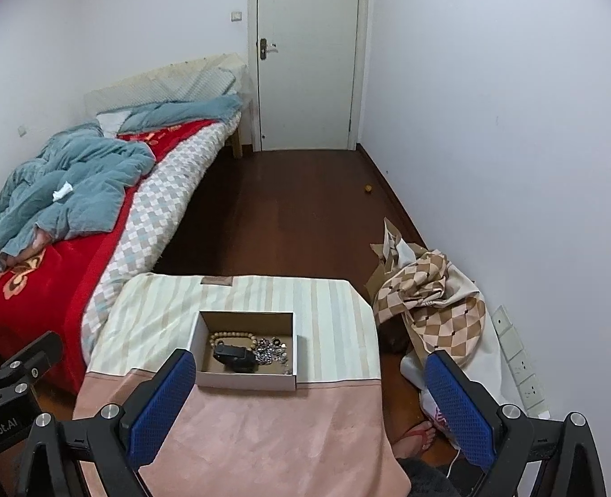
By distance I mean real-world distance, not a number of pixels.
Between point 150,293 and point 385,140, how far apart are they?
172.2cm

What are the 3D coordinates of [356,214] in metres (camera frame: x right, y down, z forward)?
(0.302, -0.203, 1.621)

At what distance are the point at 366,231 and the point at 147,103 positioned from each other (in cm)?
203.4

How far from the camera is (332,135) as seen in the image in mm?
2329

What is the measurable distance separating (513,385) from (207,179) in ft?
7.140

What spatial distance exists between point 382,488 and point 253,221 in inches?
55.95

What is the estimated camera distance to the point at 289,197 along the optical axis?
69.04 inches

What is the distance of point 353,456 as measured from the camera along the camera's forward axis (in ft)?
1.080

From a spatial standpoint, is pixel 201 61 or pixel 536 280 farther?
pixel 201 61

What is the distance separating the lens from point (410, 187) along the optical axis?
142.8 cm

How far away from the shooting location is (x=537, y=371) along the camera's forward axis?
510 millimetres

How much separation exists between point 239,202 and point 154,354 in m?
1.371

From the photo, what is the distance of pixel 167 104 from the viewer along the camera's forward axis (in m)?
1.740

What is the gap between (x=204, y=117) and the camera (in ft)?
5.169

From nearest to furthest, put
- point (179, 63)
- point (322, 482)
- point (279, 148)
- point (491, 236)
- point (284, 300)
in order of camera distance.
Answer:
point (322, 482)
point (284, 300)
point (491, 236)
point (179, 63)
point (279, 148)

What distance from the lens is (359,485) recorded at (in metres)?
0.292

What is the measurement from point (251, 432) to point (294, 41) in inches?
93.29

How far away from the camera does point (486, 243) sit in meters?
0.808

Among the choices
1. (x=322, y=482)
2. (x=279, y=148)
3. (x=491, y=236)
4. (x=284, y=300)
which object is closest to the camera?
(x=322, y=482)

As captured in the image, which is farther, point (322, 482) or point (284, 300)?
point (284, 300)

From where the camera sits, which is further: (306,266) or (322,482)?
(306,266)

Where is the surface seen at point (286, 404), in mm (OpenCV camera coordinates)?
(-33, 253, 399)

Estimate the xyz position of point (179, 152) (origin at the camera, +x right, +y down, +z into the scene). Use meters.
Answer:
(-0.595, -0.464, 1.164)
